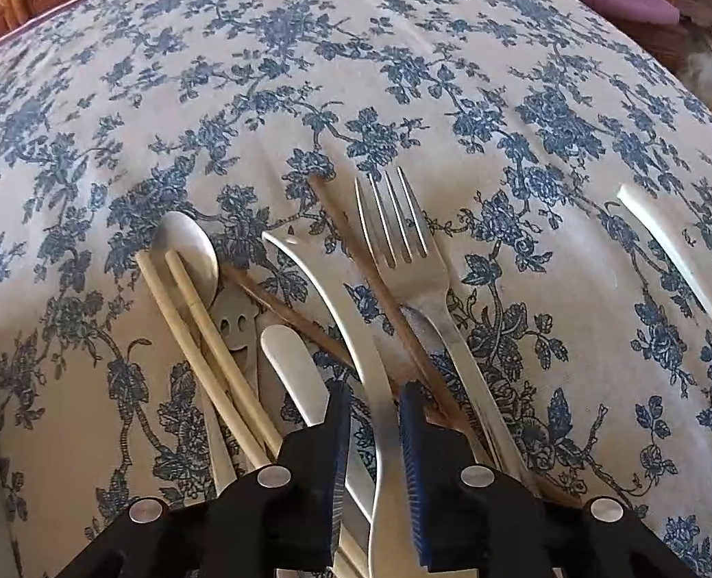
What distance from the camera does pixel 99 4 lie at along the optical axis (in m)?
0.36

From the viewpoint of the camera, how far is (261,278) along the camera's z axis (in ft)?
0.54

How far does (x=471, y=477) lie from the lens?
0.07 metres

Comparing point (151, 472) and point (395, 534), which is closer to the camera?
point (395, 534)

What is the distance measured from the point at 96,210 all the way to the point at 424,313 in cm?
17.1

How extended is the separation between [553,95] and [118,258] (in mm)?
268

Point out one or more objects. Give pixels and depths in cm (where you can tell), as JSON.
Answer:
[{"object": "large cream spoon", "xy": [390, 453]}, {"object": "metal fork", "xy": [412, 264], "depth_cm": 16.8}]

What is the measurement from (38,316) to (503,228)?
220 mm

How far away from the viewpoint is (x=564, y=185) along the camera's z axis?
0.619 ft

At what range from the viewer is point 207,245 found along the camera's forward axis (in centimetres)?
16.2

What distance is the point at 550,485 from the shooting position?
0.403ft

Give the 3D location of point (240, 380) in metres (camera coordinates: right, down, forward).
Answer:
(-0.039, 0.031, 0.137)

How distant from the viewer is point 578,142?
0.21 m

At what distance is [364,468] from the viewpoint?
12.8 centimetres

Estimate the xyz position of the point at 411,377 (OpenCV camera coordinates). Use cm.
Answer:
(1.9, 3.1, 14.5)

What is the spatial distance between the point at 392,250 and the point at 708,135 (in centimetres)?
28.5

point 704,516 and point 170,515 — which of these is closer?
point 170,515
